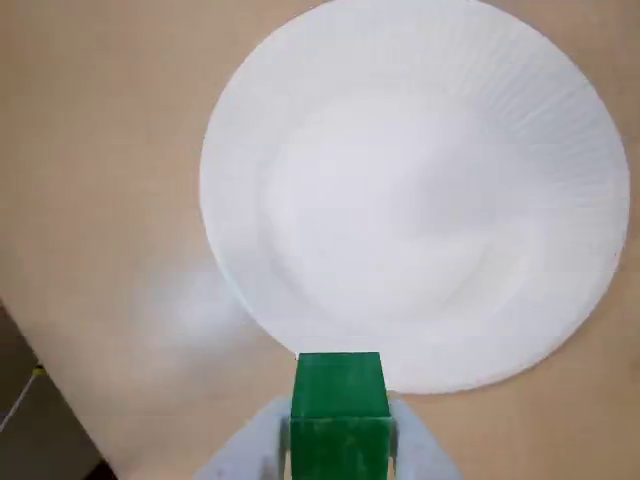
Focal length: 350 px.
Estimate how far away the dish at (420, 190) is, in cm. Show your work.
True span ≈ 18.0 cm
Edges: (200, 197), (629, 197)
Span in the image = 629 - 200 = 429 px
Depth = focal length * true span / span in the image = 350 * 18.0 / 429 = 14.7 cm
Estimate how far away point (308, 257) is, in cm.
18.0
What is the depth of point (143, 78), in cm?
16.9
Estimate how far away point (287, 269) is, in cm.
18.5
